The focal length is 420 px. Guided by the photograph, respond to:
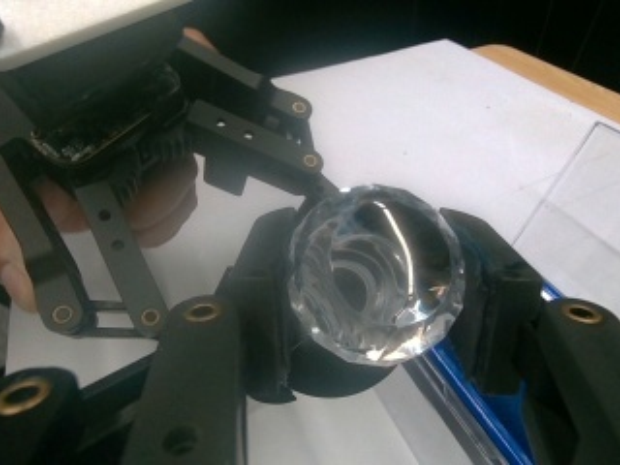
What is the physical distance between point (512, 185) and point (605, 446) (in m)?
0.299

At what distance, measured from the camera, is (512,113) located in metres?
0.393

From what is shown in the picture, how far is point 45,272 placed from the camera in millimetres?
118

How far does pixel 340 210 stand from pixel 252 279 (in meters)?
0.022

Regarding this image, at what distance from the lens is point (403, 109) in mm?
405

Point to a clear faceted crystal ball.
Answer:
(372, 278)

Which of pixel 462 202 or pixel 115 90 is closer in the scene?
pixel 115 90

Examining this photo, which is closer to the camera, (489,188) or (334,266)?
(334,266)

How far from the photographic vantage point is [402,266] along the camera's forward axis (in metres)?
0.079

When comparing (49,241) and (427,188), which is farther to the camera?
(427,188)

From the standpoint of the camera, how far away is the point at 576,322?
6.4 cm

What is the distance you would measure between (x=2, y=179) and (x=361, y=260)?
10.6 cm

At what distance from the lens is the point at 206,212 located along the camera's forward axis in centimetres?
30.6

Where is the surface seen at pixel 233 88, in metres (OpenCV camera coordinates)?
(-0.027, -0.051, 0.150)

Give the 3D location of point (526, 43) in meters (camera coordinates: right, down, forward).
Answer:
(0.687, -0.601, 1.295)

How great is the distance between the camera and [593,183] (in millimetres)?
305

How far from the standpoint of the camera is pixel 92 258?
0.907 ft

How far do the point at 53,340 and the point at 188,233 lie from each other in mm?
99
